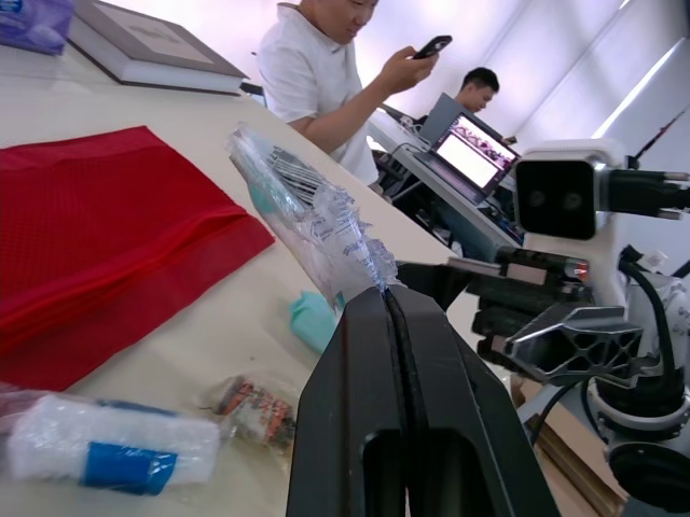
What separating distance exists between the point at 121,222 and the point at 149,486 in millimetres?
187

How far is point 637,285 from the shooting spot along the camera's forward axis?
24.3 centimetres

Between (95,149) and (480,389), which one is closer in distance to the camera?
(480,389)

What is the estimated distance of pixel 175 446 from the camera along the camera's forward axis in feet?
0.678

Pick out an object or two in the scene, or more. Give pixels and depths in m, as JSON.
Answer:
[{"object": "table", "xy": [253, 291], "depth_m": 0.336}, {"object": "teal packet", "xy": [313, 319], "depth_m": 0.337}]

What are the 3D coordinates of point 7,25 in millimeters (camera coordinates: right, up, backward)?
(-355, 243, -437)

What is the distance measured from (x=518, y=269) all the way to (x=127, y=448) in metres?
0.197

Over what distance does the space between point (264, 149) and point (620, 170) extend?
0.498 feet

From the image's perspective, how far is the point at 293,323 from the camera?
328mm

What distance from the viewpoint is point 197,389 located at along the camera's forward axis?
0.239 m

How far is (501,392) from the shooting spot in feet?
0.209

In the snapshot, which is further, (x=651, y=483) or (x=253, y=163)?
(x=651, y=483)

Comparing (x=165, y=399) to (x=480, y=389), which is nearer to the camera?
(x=480, y=389)

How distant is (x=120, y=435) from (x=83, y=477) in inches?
0.83

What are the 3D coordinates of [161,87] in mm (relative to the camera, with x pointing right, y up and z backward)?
(-247, 225, -556)

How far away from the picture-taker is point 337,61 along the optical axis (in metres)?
1.019

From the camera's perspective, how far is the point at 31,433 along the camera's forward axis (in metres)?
0.171

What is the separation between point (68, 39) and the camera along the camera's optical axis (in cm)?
51.8
